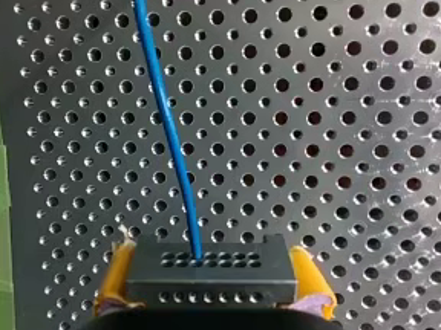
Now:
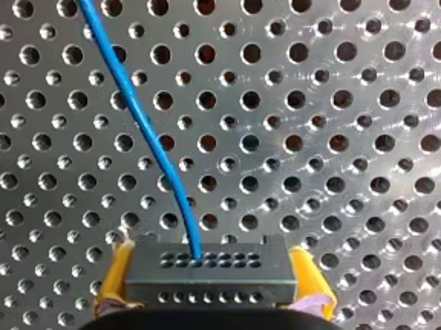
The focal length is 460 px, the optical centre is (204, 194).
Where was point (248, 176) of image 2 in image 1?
[371, 238]
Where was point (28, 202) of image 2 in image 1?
hidden
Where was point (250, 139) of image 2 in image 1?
[373, 211]
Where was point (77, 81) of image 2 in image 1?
[248, 167]
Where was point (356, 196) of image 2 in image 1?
out of view
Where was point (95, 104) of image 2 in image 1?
[260, 183]
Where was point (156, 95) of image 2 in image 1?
[306, 178]
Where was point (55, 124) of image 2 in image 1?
[228, 196]
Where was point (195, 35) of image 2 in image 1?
[338, 138]
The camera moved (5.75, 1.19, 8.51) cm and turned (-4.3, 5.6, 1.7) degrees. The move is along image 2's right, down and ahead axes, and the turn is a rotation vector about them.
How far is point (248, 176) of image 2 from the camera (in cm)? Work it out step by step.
In image 1: (371, 238)
Lens distortion: small
With the camera's turn undone = (371, 238) rotated by (4.3, -5.6, -1.7) degrees = (322, 198)
Parallax in x = 322 - 248 = 74 px
Pixels from centre = 322 - 204 = 118 px
Depth = (focal length × move right - pixels from centre × move ahead) / parallax = (460 × 5.75 - 118 × 8.51) / 74 = (2645 - 1004.18) / 74 = 1640.82 / 74 = 22.2 cm
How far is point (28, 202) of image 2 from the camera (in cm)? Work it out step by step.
In image 1: hidden, so can't triangulate
Depth ≈ 23.7 cm
